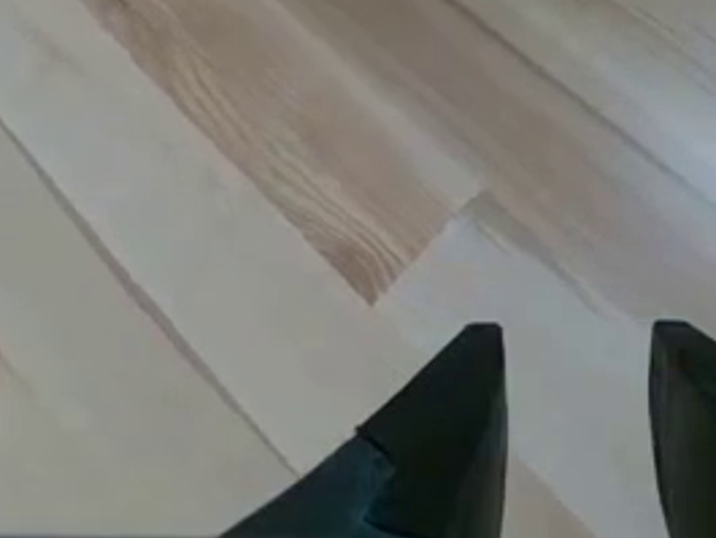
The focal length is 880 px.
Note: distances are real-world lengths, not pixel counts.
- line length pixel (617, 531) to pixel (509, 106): 11.2cm
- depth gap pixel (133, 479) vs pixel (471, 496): 17.7cm
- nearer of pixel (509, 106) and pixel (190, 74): pixel (509, 106)
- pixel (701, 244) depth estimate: 20.6cm
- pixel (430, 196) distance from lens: 23.6cm
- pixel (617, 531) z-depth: 20.0cm
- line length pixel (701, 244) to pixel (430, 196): 7.2cm
